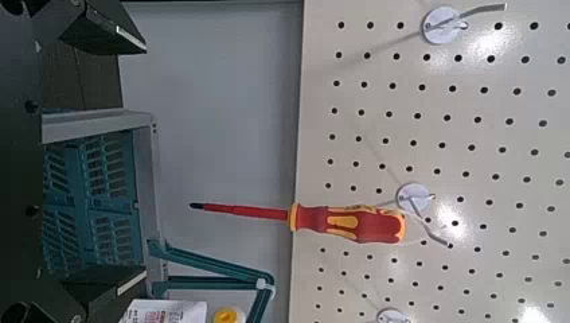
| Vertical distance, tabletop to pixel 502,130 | 26 millimeters |
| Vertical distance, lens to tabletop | 356 millimeters |
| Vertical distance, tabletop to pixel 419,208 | 30 millimeters |
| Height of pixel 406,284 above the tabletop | 28 millimeters |
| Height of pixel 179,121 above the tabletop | 0 millimeters |
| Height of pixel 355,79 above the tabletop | 27 millimeters |
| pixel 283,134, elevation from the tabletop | 0 millimeters |
